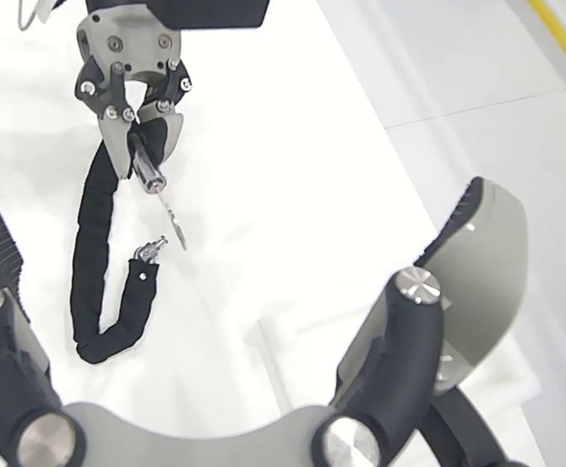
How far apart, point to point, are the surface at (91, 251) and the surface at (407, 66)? Just about 1.385 metres.
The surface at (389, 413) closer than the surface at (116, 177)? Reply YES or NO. YES
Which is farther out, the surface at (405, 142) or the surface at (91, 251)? The surface at (405, 142) is farther.
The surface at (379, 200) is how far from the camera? Roughly 0.538 metres.
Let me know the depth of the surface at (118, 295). I'd estimate 0.412 metres.
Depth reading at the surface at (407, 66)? I'd estimate 1.458 metres.
